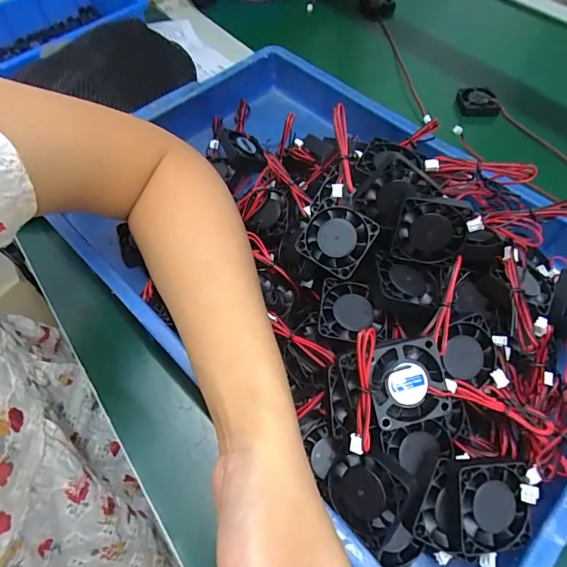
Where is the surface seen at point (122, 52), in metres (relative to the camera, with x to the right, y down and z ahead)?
(-0.186, -0.269, 0.482)

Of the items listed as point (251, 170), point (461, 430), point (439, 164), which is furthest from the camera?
point (251, 170)

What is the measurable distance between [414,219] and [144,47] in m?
0.406

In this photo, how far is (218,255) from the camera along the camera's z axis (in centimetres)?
25.6

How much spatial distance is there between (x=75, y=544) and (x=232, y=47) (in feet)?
1.851

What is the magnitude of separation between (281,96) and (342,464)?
39.2 centimetres

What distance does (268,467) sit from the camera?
0.179 m

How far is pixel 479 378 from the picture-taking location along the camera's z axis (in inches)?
9.51

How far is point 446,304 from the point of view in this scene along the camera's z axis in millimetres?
236

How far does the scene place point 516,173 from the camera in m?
0.275

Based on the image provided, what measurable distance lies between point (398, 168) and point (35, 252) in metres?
0.317

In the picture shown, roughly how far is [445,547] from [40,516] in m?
0.209

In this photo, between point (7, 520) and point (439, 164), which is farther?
point (439, 164)

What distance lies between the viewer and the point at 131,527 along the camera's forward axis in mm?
291

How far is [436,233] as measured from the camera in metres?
0.251

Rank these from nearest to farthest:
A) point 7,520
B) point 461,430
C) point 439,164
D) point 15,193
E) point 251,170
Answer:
1. point 15,193
2. point 7,520
3. point 461,430
4. point 439,164
5. point 251,170

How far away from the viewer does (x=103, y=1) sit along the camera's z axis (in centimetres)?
54.2

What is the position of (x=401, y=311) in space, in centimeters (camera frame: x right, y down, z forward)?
(7.0, 1.6, 25.5)

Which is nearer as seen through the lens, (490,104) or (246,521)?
(246,521)

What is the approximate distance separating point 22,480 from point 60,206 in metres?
0.160

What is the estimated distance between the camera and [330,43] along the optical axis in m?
0.682

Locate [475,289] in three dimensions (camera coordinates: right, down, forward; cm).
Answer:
(11.9, 0.3, 26.4)

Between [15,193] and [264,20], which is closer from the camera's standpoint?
[15,193]
